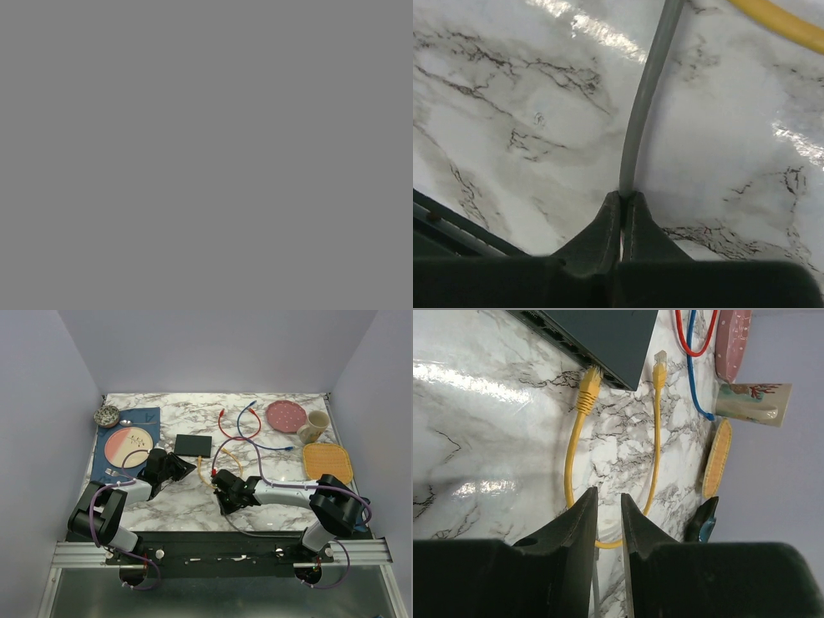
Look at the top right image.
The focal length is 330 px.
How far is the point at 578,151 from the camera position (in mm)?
148

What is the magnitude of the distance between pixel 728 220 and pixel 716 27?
3.18 inches

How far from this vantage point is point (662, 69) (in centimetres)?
12.0

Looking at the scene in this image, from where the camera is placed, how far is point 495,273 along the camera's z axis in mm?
34

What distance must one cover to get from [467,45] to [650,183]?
3.76 inches

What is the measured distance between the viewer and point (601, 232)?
9.7cm

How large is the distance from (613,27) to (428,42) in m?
0.083

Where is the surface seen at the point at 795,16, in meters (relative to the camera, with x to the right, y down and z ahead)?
(0.054, -0.043, 0.097)

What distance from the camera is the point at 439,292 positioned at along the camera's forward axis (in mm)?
33

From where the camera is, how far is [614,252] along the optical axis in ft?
0.282

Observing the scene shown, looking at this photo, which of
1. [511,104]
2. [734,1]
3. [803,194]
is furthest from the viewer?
[511,104]

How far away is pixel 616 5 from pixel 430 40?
0.084m

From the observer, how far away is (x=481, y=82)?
0.478 ft

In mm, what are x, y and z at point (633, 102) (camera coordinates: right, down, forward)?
(6, -20, 129)

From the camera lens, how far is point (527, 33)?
12.9cm

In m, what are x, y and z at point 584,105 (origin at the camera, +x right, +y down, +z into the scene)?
(-0.014, -0.020, 0.136)

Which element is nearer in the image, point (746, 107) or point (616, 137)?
point (746, 107)

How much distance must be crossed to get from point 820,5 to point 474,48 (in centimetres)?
12.8

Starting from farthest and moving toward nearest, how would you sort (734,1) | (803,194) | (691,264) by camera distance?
(803,194), (734,1), (691,264)

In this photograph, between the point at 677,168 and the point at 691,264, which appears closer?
the point at 691,264

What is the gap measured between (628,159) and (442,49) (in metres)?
0.091

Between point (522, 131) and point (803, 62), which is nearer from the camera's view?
point (803, 62)

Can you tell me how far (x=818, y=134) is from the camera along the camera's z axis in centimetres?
11.3
